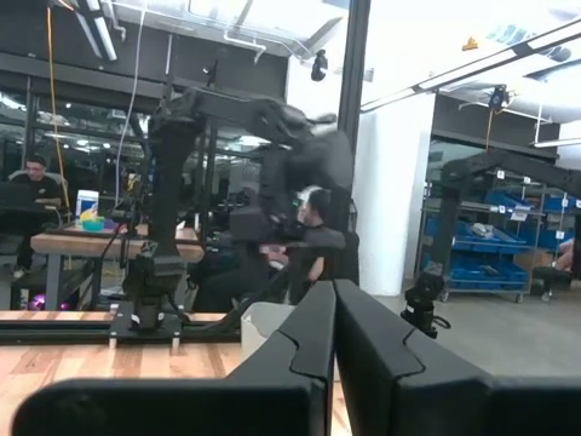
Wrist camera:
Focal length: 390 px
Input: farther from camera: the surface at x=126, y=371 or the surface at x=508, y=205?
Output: the surface at x=508, y=205
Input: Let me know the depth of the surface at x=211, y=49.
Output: approximately 4.60 m
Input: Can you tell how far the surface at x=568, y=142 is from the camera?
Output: approximately 4.94 m
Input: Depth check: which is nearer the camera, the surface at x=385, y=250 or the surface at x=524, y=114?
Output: the surface at x=385, y=250
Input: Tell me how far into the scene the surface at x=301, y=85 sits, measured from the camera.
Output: approximately 4.71 m
